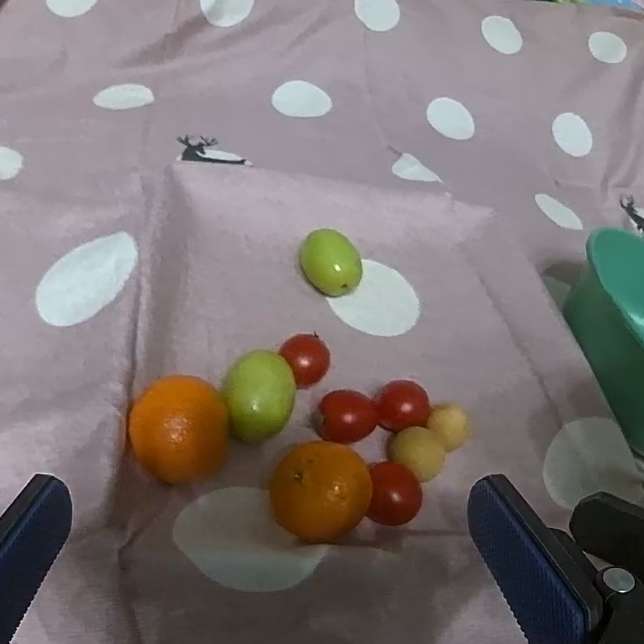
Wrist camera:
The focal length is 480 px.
Question: Keeping the green fruit @ (x=329, y=259) where it is, which way must the orange fruit @ (x=179, y=419) be moved to reach it, right or left?
Answer: right

Question: Answer right or left: where is the pink spotted cloth @ (x=71, y=207) relative to the green fruit @ (x=329, y=259) in the photo?
Answer: left

Question: Seen from the camera, does the orange fruit @ (x=179, y=419) appear closer or farther than the green fruit @ (x=329, y=259)?
Answer: closer

Question: If someone dragged the orange fruit @ (x=179, y=419) to the pink spotted cloth @ (x=71, y=207), would that drag bring the object closer to the camera or farther from it?
Answer: farther

Question: Is the orange fruit @ (x=179, y=419) under 0.9 inches wide?
Answer: no

